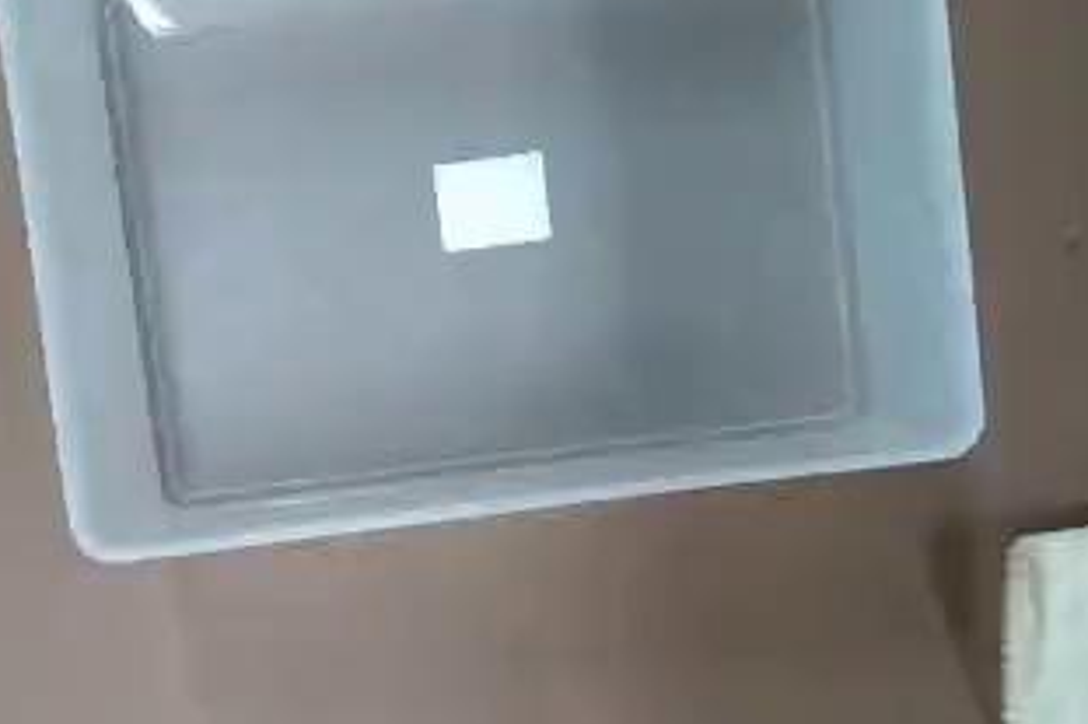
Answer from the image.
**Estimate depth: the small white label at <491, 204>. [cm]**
56.8 centimetres

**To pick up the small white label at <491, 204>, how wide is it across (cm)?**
4.5 centimetres

